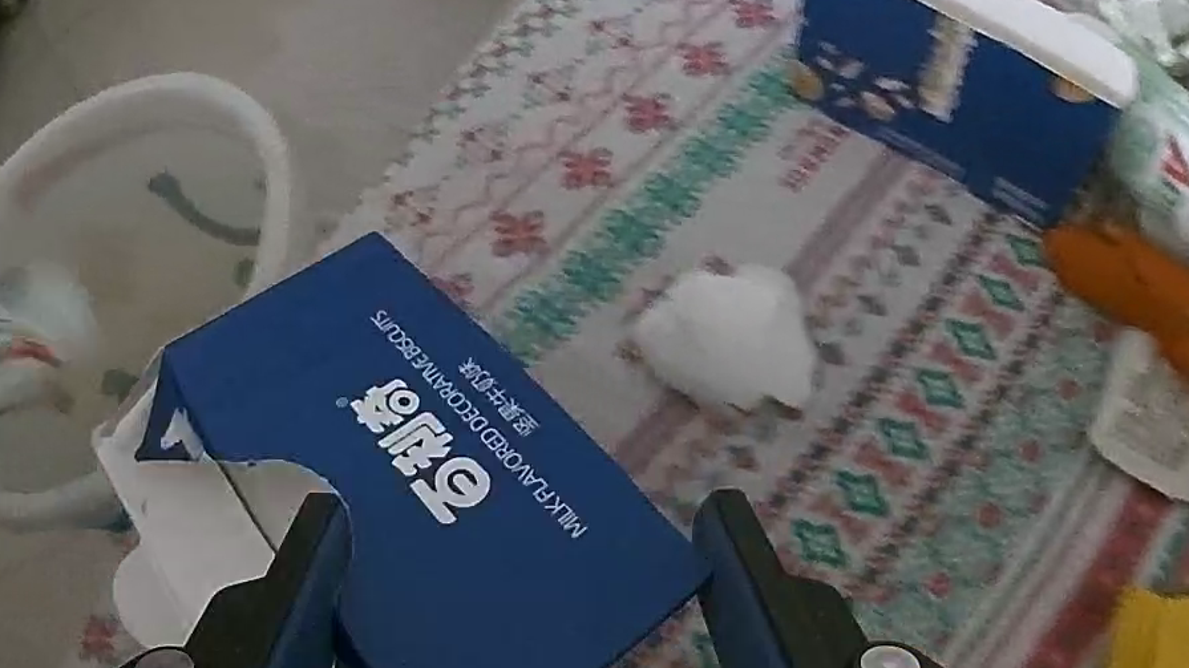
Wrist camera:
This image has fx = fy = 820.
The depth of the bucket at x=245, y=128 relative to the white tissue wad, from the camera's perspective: farther.
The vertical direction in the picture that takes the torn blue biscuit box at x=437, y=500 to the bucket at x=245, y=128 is up.
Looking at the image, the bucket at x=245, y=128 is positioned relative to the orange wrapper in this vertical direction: up.
